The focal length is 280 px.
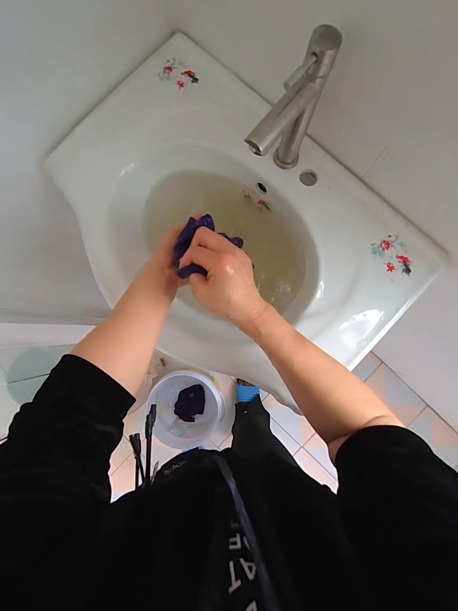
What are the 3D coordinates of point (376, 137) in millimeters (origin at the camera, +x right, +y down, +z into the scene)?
(212, -241, 396)

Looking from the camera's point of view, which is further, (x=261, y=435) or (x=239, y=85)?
(x=261, y=435)

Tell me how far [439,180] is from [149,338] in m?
0.43

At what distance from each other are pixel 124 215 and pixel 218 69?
0.984 feet

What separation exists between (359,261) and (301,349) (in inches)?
8.38

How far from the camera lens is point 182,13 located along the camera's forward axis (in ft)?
1.51

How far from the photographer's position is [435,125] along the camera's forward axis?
0.34 m

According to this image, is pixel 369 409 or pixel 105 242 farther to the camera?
pixel 105 242

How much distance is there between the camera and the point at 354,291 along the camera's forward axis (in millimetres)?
432

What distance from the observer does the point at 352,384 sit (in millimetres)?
304

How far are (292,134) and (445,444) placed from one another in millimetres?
1320

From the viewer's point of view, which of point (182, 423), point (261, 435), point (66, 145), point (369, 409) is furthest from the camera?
point (182, 423)

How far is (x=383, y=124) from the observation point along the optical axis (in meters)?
0.39

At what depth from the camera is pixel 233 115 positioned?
485 millimetres

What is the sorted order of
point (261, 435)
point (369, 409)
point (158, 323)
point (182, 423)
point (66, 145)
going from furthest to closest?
point (182, 423)
point (261, 435)
point (66, 145)
point (158, 323)
point (369, 409)

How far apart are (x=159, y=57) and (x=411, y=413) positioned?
137.6 centimetres

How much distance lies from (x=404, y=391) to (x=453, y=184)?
101.9cm

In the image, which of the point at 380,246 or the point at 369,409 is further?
the point at 380,246

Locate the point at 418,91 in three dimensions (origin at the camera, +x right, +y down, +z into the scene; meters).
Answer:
(0.237, -0.268, 0.345)

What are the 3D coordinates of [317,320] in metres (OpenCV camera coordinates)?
(0.138, 0.023, 0.432)

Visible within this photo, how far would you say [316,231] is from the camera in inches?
17.14

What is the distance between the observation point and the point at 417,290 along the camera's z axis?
426 mm

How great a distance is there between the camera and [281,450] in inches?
24.93
